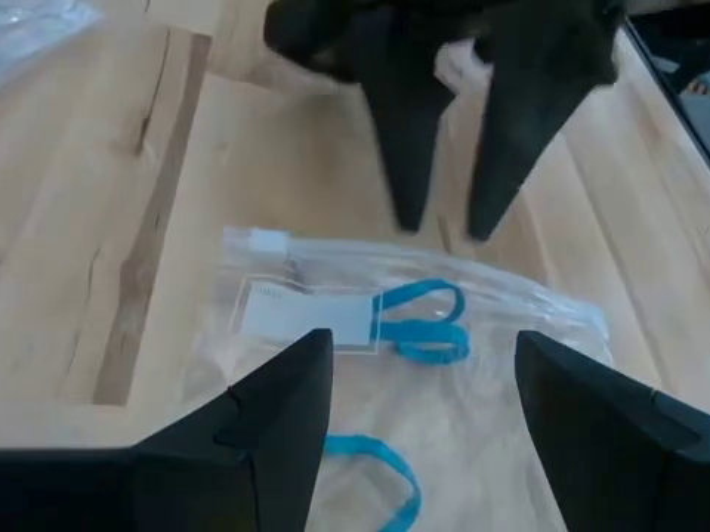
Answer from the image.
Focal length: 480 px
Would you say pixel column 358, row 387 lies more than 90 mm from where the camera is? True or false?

true

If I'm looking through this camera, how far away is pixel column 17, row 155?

181 mm

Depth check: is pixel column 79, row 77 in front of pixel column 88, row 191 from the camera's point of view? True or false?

false

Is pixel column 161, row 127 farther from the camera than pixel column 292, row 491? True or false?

true

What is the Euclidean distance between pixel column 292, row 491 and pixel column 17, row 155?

171 mm

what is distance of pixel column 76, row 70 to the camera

212 mm

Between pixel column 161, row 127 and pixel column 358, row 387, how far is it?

138 mm

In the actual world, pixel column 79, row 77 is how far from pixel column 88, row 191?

64 mm

